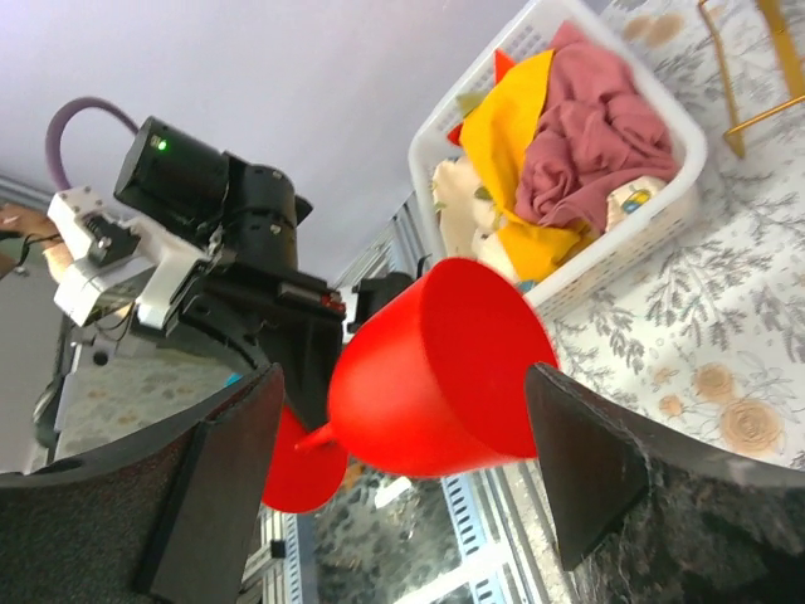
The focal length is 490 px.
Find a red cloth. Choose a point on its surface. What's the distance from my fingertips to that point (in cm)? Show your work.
Where the fingertips would meet: pixel (404, 369), depth ≈ 14.9 cm
Red cloth: pixel (601, 139), depth ≈ 41.1 cm
Ahead = object depth − fingertip depth = 41.1 − 14.9 = 26.2 cm
Right of the fingertips ≈ 16.4 cm
Down from the fingertips ≈ -16.0 cm
Distance = √(ahead² + right² + down²) = √(26.2² + 16.4² + (-16.0)²) = 34.8 cm
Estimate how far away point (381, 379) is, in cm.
18.6
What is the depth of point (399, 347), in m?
0.178
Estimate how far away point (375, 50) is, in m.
0.652
